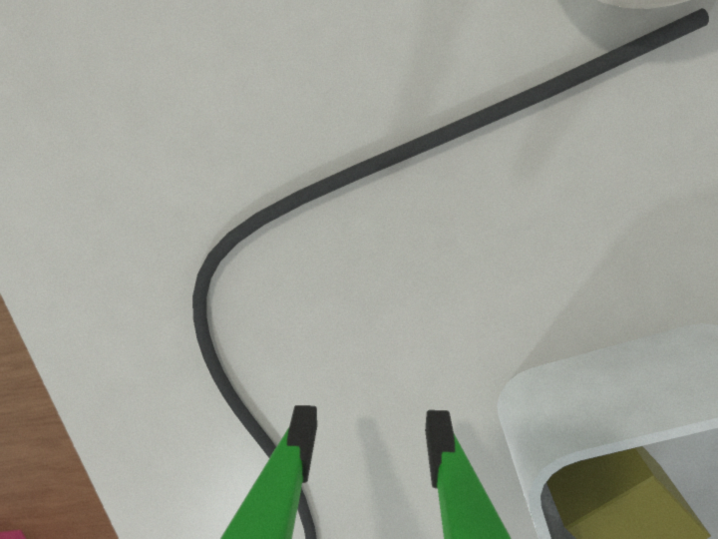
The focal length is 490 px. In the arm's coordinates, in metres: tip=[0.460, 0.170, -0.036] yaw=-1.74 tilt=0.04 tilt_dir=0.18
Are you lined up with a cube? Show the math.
Cube: at (622, 499)
Going straight down, the gripper lands at: (374, 341)
Gap right in the image ~ 0.100 m
Gap up in the image ~ -0.042 m
Image right, in the arm's axes = (cos(yaw), sin(yaw)) = (cos(-1.74), sin(-1.74)) = (-0.168, -0.986)
Image up, in the arm's axes = (-sin(yaw), cos(yaw)) = (0.986, -0.168)
Move = gap right * image right + gap up * image up = 0.100 * (-0.168, -0.986) + (-0.042) * (0.986, -0.168) = (-0.058, -0.092) m
Target = tip + move = (0.460, 0.170) + (-0.058, -0.092) = (0.402, 0.078) m
Length of the move = sqrt((-0.058)**2 + (-0.092)**2) = 0.109 m
Lined up (within 0.02 m)? 0.109 >= 0.02, so no
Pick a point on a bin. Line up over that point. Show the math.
Bin: at (619, 417)
Going straight down, the gripper lands at: (374, 341)
Gap right in the image ~ 0.092 m
Gap up in the image ~ -0.004 m
Image right, in the arm's axes = (cos(yaw), sin(yaw)) = (cos(-1.74), sin(-1.74)) = (-0.168, -0.986)
Image up, in the arm's axes = (-sin(yaw), cos(yaw)) = (0.986, -0.168)
Move = gap right * image right + gap up * image up = 0.092 * (-0.168, -0.986) + (-0.004) * (0.986, -0.168) = (-0.019, -0.090) m
Target = tip + move = (0.460, 0.170) + (-0.019, -0.090) = (0.441, 0.080) m
Length of the move = sqrt((-0.019)**2 + (-0.090)**2) = 0.092 m
Lined up before the move (within 0.02 m)? 0.092 >= 0.02, so no
